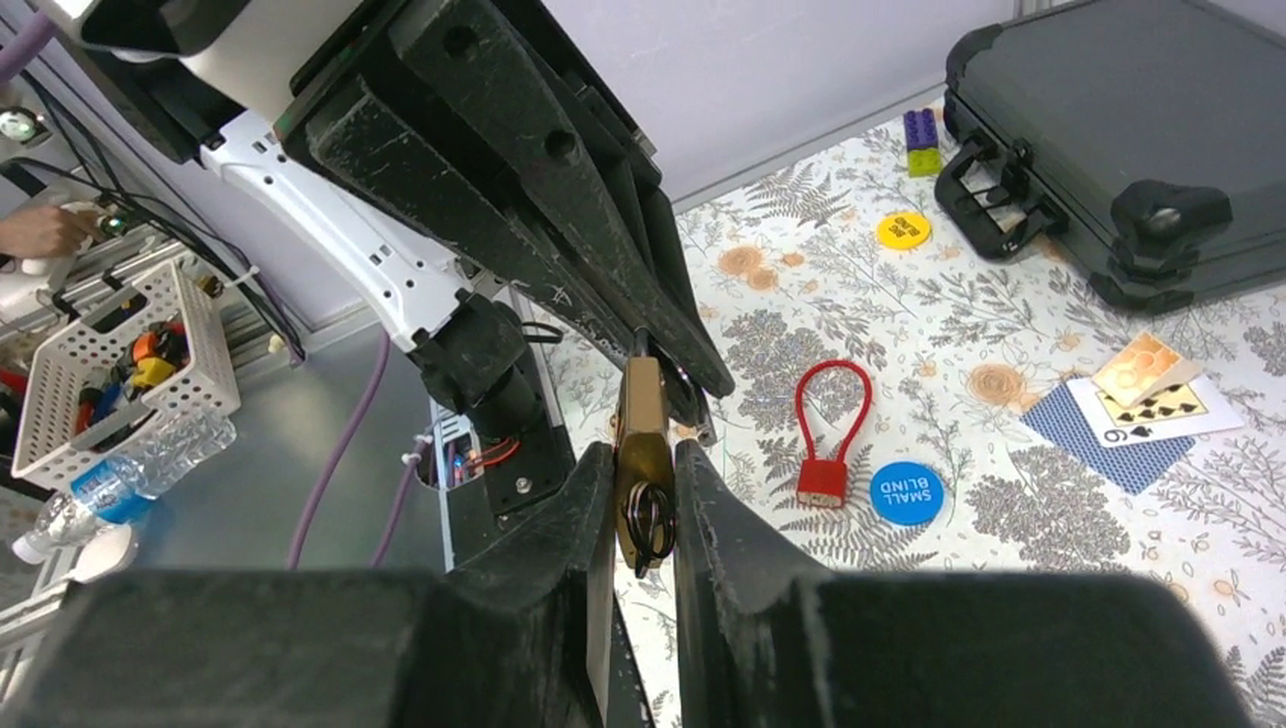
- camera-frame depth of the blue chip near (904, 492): 47cm.
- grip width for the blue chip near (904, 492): 5cm.
